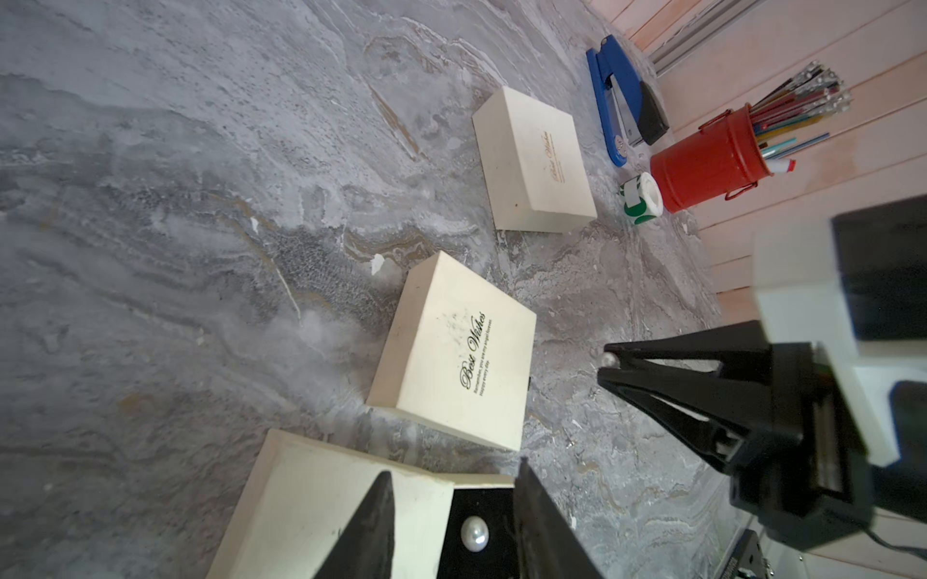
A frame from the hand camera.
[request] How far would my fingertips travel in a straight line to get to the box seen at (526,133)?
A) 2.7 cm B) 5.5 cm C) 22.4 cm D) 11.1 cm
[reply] C) 22.4 cm
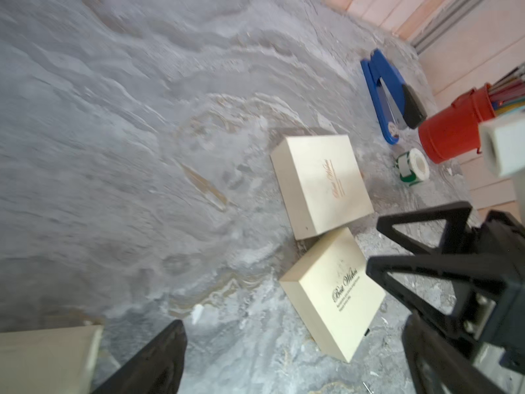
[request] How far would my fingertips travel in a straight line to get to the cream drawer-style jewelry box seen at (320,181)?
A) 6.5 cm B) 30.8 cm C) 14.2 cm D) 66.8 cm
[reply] C) 14.2 cm
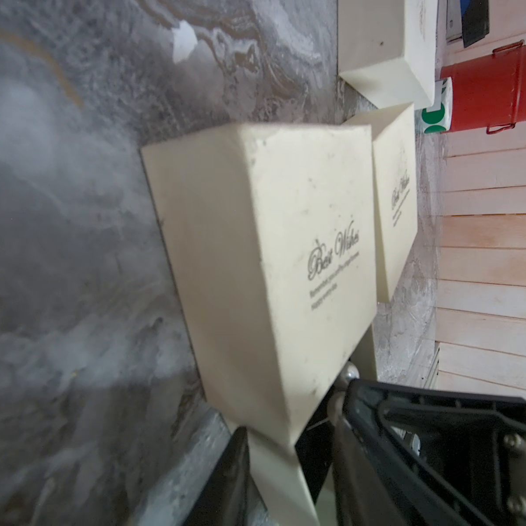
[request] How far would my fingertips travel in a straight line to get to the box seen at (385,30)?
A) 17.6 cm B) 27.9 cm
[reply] A) 17.6 cm
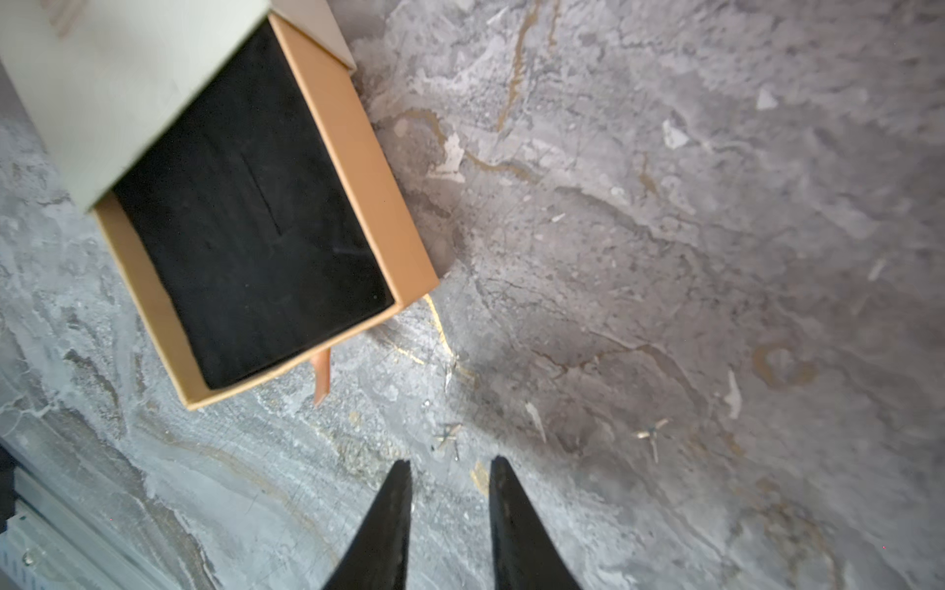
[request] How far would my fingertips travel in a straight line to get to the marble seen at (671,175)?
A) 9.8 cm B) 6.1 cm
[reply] A) 9.8 cm
